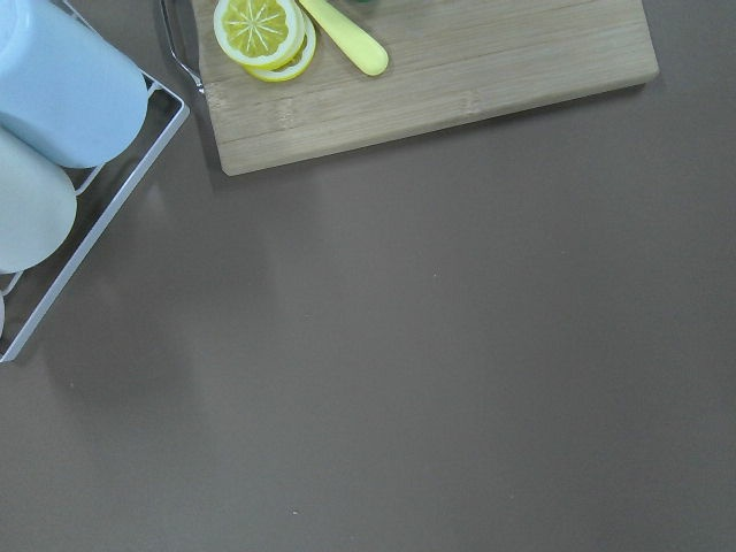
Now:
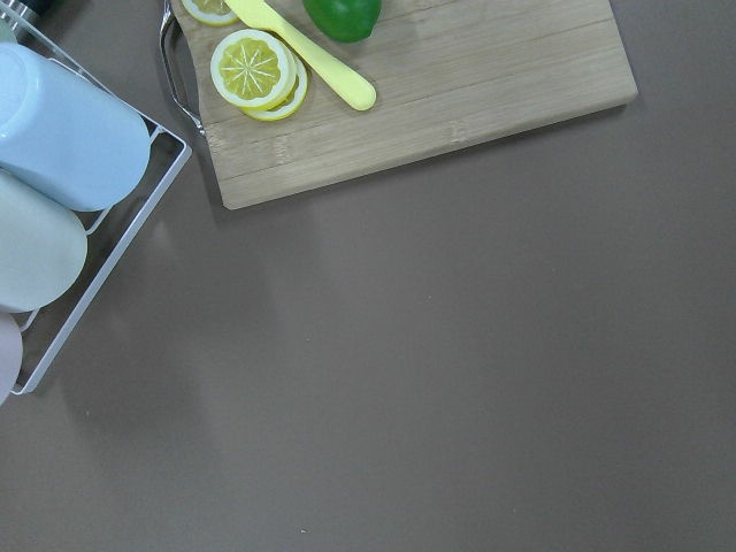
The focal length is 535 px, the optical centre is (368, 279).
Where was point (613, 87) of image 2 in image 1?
[633, 65]
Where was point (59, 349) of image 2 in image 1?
[42, 315]
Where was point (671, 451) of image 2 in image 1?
[672, 441]
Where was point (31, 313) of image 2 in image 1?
[14, 275]
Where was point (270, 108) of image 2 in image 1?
[276, 68]
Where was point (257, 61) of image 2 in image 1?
[263, 16]
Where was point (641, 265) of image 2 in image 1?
[652, 250]
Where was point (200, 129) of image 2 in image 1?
[200, 87]
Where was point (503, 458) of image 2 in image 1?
[503, 443]
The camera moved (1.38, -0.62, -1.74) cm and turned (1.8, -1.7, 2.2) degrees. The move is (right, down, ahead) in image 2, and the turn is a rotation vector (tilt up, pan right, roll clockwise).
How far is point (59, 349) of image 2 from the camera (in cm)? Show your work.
Same point in image 1: (42, 315)
Lens distortion: small
With the camera's turn undone = (42, 315) rotated by (-1.8, 1.7, -2.2) degrees = (64, 343)
Shift in y = 343 - 349 = -6 px, too small to triangulate
Estimated depth ~ 41.1 cm
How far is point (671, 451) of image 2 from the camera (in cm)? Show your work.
Same point in image 1: (672, 441)
Lens distortion: small
With the camera's turn undone = (672, 441) rotated by (-1.8, 1.7, -2.2) degrees = (703, 450)
Shift in x = 703 - 671 = 32 px
Pixels from centre = 703 - 368 = 335 px
Depth = (focal length * move right - pixels from centre * move ahead) / shift = (535 * 1.38 - 335 * (-1.74)) / 32 = (738.3 - (-582.9)) / 32 = 1321.2 / 32 = 41.3 cm
